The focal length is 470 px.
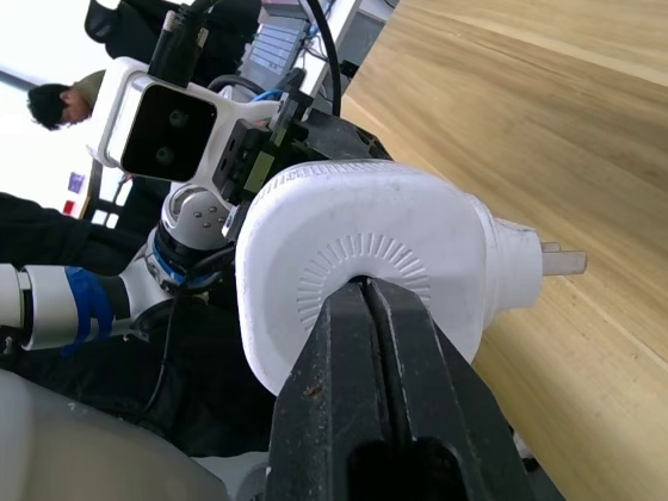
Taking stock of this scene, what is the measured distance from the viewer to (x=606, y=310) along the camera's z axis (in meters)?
0.302

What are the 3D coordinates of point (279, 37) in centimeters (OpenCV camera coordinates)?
(-12.3, -47.8, 103.6)

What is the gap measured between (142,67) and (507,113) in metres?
0.326

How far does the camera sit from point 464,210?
107mm

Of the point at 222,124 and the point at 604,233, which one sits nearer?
the point at 222,124

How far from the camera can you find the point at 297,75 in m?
0.280

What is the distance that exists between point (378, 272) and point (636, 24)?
367 millimetres

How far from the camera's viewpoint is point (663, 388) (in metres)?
0.265

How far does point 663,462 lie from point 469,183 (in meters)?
0.259

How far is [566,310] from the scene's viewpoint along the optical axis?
0.325m

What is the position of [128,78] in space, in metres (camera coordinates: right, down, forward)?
(-0.091, -0.076, 0.203)

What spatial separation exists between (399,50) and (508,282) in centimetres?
54.8

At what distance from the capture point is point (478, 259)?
110 millimetres

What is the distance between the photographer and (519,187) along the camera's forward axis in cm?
38.7

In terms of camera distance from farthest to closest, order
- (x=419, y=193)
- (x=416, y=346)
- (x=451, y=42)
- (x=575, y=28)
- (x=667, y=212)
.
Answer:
1. (x=451, y=42)
2. (x=575, y=28)
3. (x=667, y=212)
4. (x=419, y=193)
5. (x=416, y=346)

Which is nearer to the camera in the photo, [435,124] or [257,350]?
[257,350]

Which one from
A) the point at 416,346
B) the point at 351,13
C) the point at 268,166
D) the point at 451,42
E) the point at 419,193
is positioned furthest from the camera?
the point at 351,13

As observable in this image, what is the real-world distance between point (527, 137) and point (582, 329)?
17.0 centimetres

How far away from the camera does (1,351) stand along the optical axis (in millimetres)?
314

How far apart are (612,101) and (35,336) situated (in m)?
0.452

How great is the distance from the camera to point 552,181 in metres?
0.363

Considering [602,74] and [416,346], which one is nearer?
[416,346]

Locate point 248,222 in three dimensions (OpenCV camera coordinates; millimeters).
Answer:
(-19, -6, 103)
